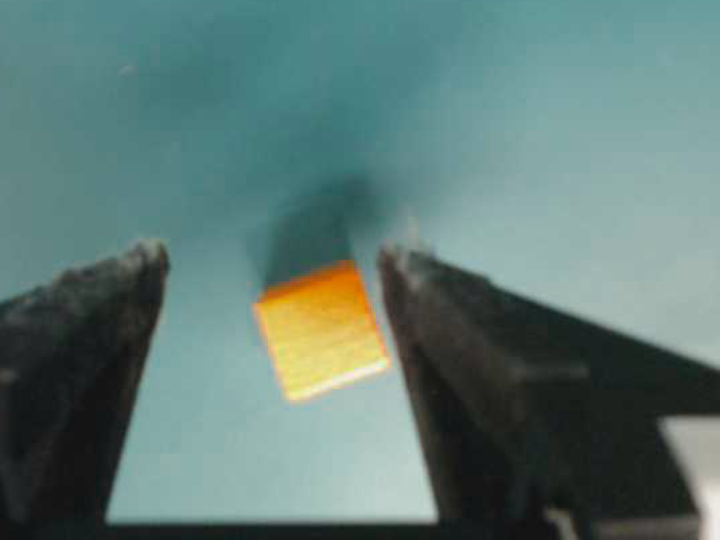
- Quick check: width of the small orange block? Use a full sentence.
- The small orange block measures 2.5 centimeters across.
